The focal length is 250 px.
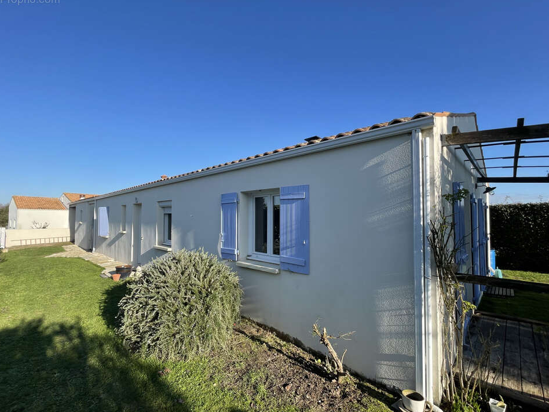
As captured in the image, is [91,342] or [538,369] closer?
[538,369]

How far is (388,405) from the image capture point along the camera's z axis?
297cm

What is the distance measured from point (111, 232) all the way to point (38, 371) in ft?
35.8

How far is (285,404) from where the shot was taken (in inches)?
118

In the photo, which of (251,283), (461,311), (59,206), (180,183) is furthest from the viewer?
(59,206)

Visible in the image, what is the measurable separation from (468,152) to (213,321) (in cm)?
515

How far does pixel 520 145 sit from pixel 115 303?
874cm

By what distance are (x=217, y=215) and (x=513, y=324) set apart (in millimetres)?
6563

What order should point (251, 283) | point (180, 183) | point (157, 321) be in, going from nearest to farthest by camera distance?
point (157, 321) < point (251, 283) < point (180, 183)

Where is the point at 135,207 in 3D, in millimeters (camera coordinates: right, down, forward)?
(-6193, 76, 11019)

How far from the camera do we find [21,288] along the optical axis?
7.44m

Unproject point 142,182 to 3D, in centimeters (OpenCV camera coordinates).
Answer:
(-569, -97, 1067)

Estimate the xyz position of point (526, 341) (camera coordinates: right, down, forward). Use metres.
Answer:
(4.24, 2.29, 4.36)

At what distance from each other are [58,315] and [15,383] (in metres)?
2.73

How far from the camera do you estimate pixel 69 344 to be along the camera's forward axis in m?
4.30

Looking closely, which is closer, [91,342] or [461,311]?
[461,311]

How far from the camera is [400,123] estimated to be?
3.20m

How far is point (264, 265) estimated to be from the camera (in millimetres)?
5119

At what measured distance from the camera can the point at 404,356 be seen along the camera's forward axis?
122 inches

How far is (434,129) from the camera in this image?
3096 millimetres

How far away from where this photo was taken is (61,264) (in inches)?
440

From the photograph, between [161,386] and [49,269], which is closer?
[161,386]

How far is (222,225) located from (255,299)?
1829 mm
